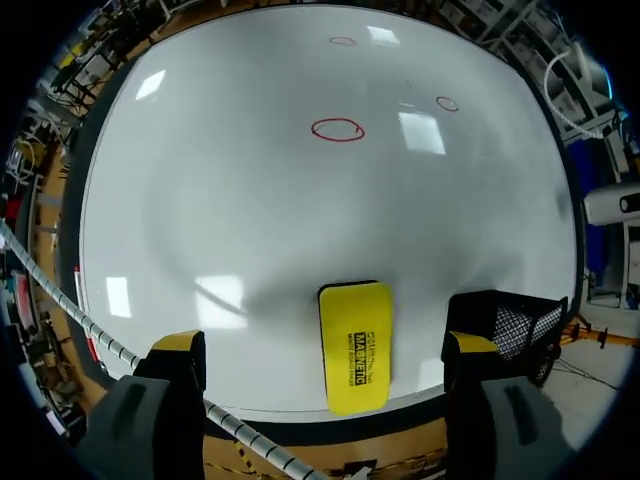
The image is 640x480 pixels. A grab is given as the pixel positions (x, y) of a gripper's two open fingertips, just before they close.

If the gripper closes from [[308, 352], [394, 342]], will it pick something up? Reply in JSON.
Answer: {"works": true}

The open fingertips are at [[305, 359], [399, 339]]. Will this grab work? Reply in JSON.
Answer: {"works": true}

